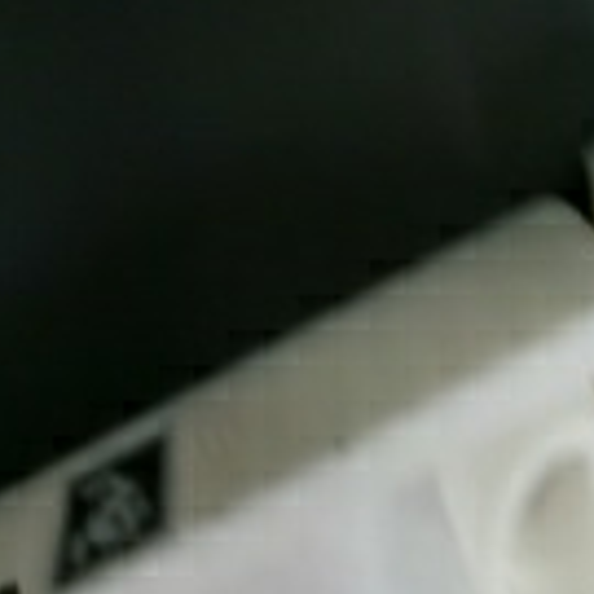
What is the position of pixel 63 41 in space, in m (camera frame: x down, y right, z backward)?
(-0.029, -0.047, -0.138)

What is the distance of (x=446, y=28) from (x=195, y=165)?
56 millimetres

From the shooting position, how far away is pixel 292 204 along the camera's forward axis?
0.493 ft

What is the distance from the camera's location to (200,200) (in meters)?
0.147

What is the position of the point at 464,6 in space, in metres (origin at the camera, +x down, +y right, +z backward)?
(-0.035, 0.035, -0.148)

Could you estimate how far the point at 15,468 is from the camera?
152mm

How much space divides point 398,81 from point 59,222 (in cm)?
7.4

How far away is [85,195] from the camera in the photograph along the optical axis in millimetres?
144

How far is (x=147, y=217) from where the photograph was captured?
0.146 metres

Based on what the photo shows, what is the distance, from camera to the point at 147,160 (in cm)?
14.4

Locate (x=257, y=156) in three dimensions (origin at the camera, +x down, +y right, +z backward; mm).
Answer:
(-17, -8, -147)

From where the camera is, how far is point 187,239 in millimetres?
148

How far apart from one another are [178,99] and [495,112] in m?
0.068

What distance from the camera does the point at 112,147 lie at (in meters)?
0.143

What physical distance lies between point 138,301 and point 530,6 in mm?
91

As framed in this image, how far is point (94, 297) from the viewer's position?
14.8cm

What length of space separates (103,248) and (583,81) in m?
0.106
